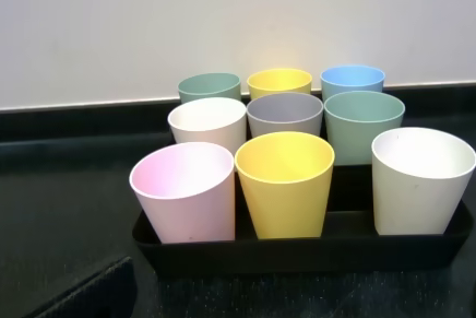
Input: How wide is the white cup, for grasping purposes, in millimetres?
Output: 67 mm
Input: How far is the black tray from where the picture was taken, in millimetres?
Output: 275 mm
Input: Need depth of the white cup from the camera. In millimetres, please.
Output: 244 mm
